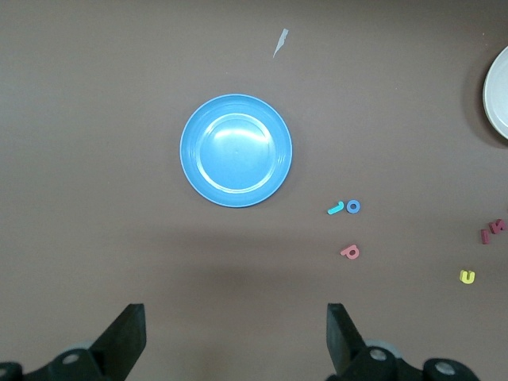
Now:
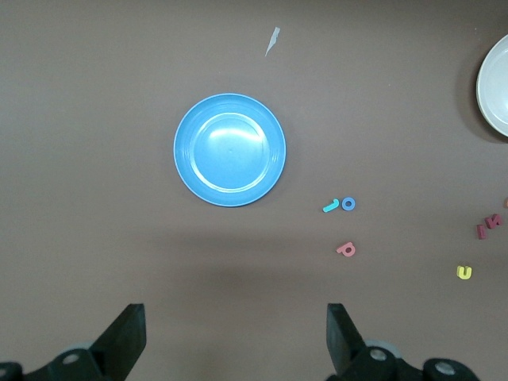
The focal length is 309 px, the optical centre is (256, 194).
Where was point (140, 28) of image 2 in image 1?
[148, 27]
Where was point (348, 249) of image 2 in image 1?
[352, 252]
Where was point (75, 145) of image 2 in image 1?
[80, 143]
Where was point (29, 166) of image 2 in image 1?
[35, 163]
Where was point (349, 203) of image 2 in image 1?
[354, 206]
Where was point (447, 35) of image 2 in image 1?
[455, 39]
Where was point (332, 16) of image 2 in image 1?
[340, 18]
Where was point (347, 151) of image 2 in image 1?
[353, 153]
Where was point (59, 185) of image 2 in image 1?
[64, 182]
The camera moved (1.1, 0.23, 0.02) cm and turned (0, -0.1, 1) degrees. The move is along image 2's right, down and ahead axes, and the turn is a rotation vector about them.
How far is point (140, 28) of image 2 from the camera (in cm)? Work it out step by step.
Match in image 1: (148, 27)
Lens distortion: small
Corrected for the turn = (148, 27) rotated by (0, 0.1, -1) degrees = (146, 29)
Parallax in x = 146 - 140 = 6 px, too small to triangulate
Depth by eye: about 54.3 cm
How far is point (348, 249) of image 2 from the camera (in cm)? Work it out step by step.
Match in image 1: (352, 252)
Lens distortion: small
Corrected for the turn = (352, 252) rotated by (0, 0.1, -1) degrees = (354, 250)
Parallax in x = 354 - 348 = 6 px, too small to triangulate
Depth by eye: about 57.8 cm
